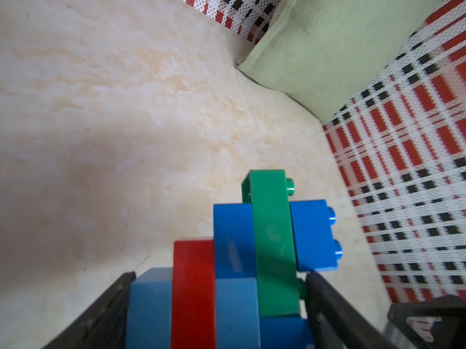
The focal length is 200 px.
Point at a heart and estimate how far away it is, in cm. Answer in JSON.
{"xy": [235, 242], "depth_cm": 8.6}
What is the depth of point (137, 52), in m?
0.268
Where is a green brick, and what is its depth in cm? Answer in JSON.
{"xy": [270, 236], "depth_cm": 8.8}
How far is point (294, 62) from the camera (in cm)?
38.8
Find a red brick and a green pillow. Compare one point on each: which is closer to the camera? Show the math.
Red brick: at (192, 286), depth ≈ 7.9 cm
Green pillow: at (331, 54), depth ≈ 39.1 cm
Depths: 7.9 < 39.1
Closer: red brick
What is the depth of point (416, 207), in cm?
52.7
